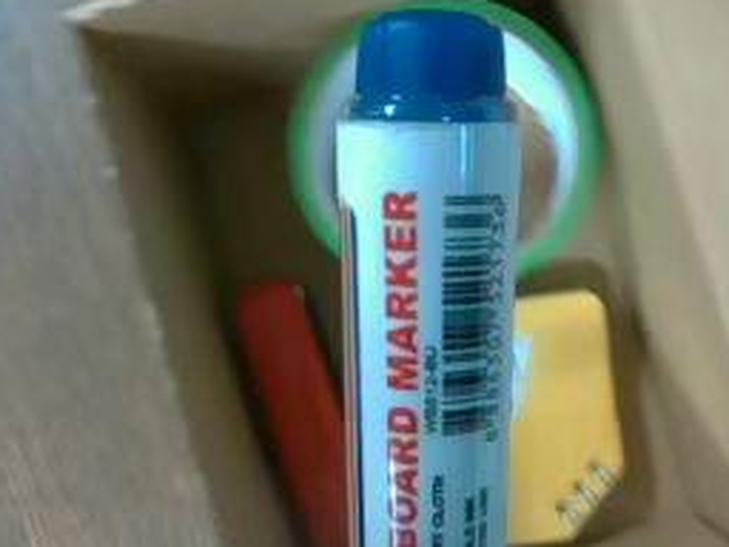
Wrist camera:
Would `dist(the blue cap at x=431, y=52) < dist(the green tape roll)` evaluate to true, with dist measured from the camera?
yes

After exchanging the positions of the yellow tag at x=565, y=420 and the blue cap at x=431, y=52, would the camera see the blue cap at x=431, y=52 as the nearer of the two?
no

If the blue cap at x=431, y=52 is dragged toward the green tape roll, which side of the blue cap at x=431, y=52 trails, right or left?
left

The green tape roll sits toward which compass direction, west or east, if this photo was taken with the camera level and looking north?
east

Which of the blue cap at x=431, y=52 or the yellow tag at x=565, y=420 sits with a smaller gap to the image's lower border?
the yellow tag

